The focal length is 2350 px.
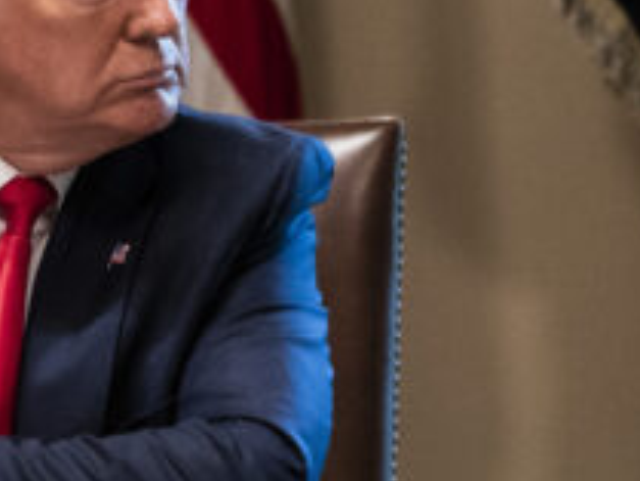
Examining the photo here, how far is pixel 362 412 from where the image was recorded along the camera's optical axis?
85.8 inches

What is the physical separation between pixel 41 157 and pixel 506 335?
150cm

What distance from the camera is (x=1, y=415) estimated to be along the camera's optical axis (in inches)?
78.8

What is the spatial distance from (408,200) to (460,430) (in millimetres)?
353

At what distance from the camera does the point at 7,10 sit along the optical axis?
2052mm

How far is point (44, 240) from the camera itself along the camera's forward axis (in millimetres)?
2075

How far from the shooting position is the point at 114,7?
2.05 metres

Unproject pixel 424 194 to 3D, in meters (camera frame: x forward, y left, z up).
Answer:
(3.47, -0.15, 0.07)

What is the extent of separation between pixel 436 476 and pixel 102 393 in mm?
1590

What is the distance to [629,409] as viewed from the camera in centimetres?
346

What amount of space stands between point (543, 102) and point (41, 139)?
4.79ft

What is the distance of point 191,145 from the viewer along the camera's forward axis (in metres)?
2.13

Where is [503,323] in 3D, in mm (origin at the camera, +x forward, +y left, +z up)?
(3474, -272, -123)

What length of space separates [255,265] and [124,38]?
0.75 feet

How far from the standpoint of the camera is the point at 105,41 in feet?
6.70

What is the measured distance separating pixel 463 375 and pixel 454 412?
6 centimetres

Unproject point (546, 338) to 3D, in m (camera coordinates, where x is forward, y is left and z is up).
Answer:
(3.47, -0.33, -0.15)

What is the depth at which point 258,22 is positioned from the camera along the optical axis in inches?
126
